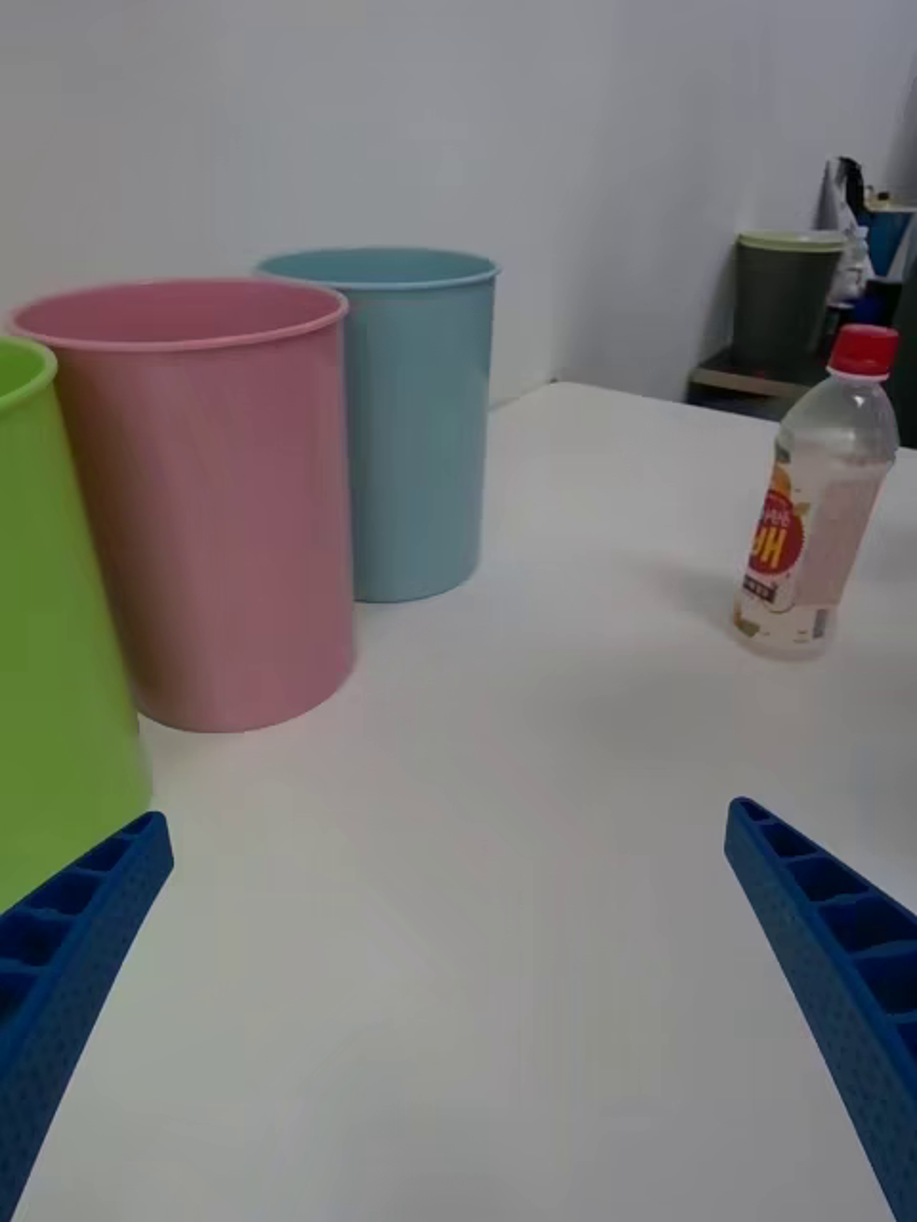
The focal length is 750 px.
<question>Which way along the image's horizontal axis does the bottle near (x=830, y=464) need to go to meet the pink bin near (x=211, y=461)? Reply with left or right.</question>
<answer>Left.</answer>
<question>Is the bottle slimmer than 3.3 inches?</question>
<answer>Yep.</answer>
